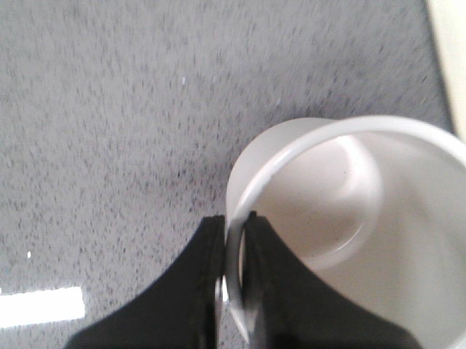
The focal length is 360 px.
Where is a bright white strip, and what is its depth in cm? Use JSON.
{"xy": [40, 307], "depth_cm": 29.3}
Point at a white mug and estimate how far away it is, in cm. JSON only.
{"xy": [349, 217], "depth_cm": 20.0}
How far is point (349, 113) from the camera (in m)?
0.257
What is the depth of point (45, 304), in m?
0.292
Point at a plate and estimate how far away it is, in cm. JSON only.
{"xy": [447, 58], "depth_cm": 24.2}
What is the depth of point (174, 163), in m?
0.280
